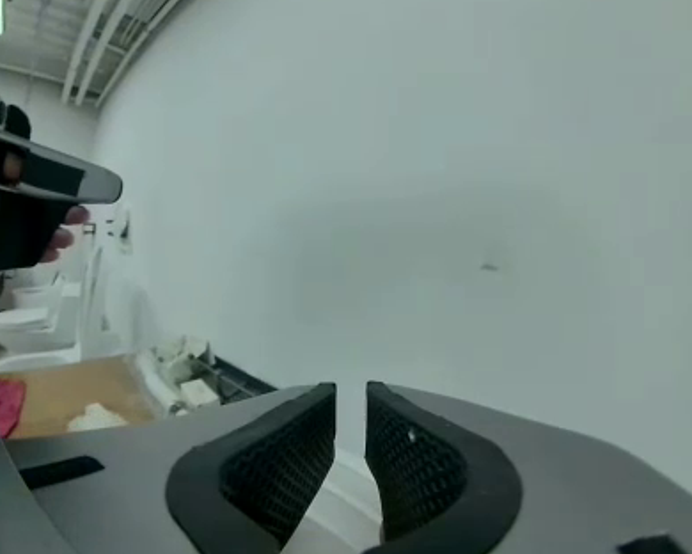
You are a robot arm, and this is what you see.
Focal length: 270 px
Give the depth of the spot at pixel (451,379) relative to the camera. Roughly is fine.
408 millimeters

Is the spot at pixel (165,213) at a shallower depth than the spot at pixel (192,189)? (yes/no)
no

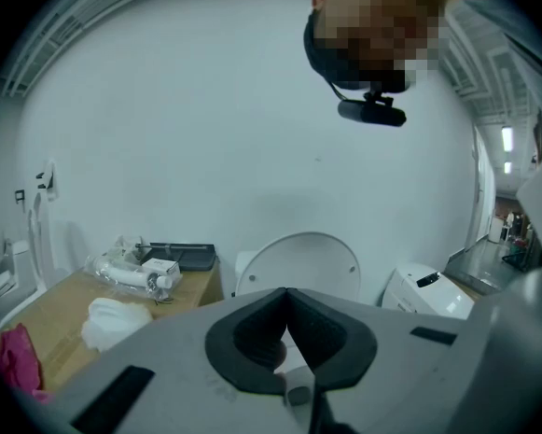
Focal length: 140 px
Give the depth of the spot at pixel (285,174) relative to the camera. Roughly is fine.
508 millimeters

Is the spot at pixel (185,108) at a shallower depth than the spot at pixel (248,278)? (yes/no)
no

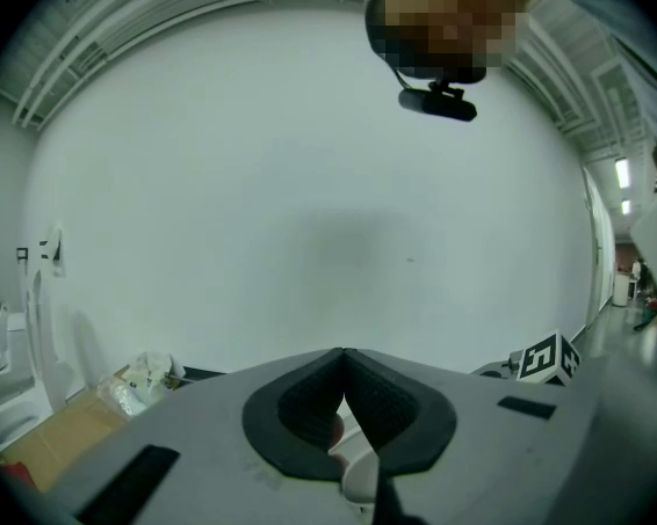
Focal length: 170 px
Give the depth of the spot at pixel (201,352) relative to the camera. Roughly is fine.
427 millimeters

